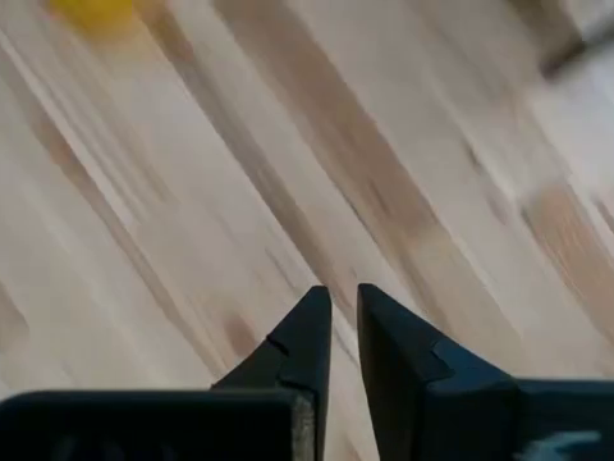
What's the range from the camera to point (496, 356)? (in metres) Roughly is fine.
0.27 metres
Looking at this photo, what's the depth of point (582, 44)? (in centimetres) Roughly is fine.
27 centimetres
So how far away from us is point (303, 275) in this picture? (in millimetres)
275 millimetres
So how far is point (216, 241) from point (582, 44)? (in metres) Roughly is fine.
0.27 metres
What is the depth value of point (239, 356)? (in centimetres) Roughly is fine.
28 centimetres
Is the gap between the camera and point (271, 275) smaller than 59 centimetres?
yes
